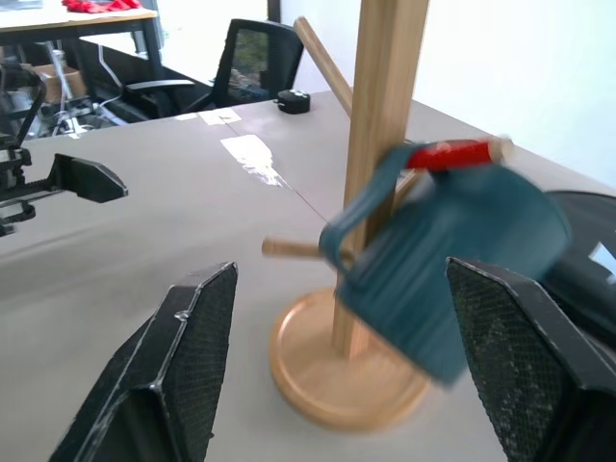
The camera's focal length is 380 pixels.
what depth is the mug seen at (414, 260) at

161 millimetres

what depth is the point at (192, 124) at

672 millimetres

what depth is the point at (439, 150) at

158 millimetres

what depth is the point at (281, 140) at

624 millimetres

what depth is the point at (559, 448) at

62 millimetres

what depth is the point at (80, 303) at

333 millimetres

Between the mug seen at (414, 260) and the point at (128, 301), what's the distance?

271 millimetres

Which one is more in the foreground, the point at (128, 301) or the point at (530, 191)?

the point at (530, 191)

